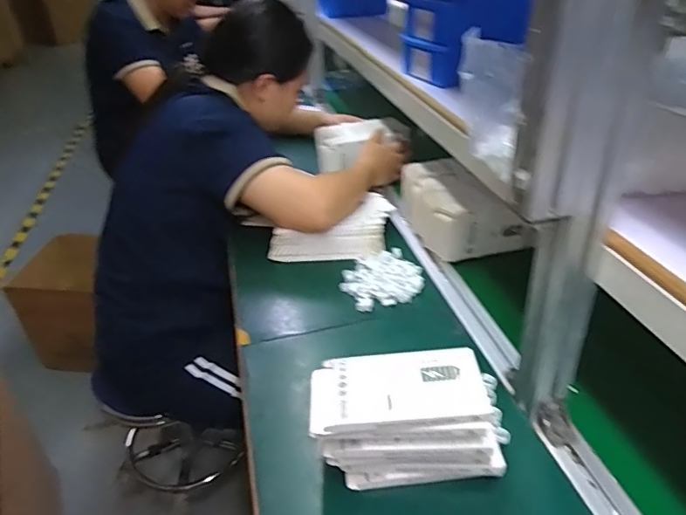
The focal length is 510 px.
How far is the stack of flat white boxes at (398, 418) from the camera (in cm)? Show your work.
Endpoints: (309, 433), (509, 433)
Physical span ≈ 19.3 cm
Apparent span = 509 − 309 = 200 px
Distance = focal length × physical span / apparent span = 510 × 19.3 / 200 = 49.2 cm
